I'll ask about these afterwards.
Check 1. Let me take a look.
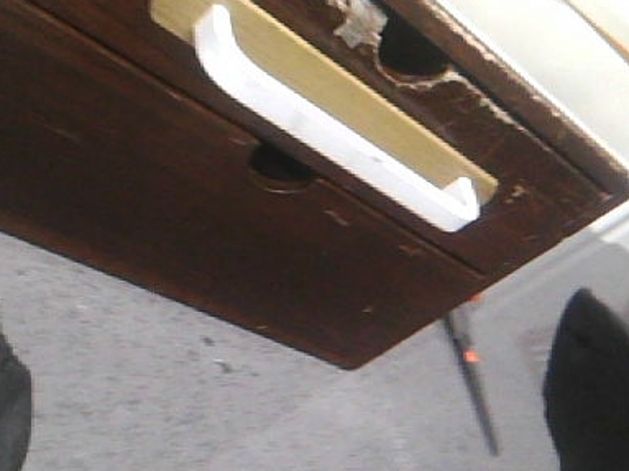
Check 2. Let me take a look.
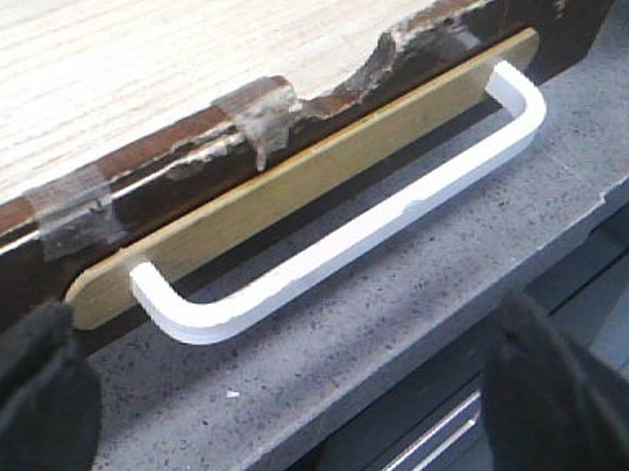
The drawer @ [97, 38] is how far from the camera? approximately 33.5 centimeters
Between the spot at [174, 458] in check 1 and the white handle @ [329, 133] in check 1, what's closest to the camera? the white handle @ [329, 133] in check 1
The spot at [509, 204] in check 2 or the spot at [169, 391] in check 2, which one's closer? the spot at [169, 391] in check 2
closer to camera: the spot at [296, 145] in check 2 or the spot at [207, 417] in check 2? the spot at [296, 145] in check 2
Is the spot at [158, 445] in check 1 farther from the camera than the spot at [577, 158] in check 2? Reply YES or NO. NO
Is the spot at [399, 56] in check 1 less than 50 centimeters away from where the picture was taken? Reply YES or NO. YES
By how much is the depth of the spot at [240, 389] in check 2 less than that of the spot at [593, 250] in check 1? 72.8 centimeters
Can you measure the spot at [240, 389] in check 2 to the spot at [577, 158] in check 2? approximately 24.4 centimeters
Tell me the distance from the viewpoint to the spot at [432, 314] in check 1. approximately 47.9 centimeters
